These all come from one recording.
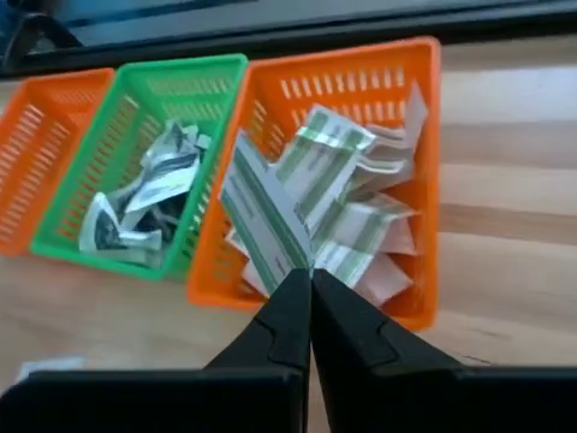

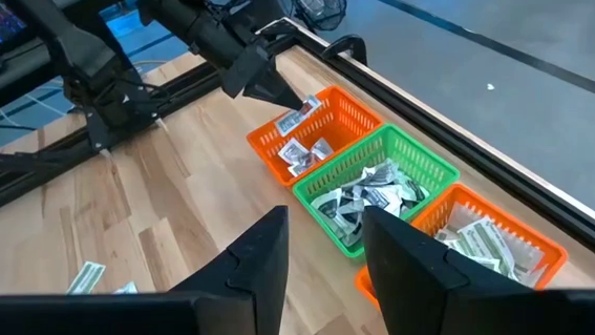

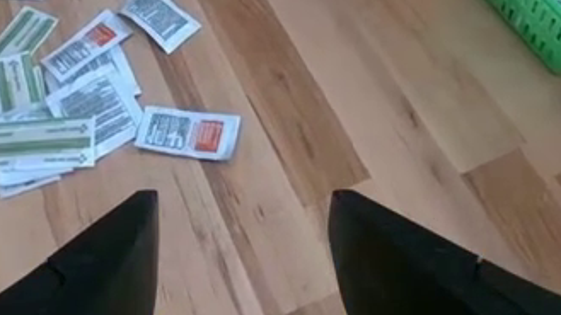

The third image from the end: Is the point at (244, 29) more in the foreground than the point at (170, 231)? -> no
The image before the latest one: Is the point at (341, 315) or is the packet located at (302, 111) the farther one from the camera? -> the packet located at (302, 111)
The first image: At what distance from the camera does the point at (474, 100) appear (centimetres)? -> approx. 24.6 centimetres
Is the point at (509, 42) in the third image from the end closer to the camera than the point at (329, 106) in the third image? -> yes
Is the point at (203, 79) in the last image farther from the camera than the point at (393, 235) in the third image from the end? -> yes
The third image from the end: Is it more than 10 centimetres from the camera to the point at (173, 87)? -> yes
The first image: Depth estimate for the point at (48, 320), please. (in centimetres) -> approx. 27.9 centimetres
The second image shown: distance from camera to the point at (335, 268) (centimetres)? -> approx. 38.4 centimetres
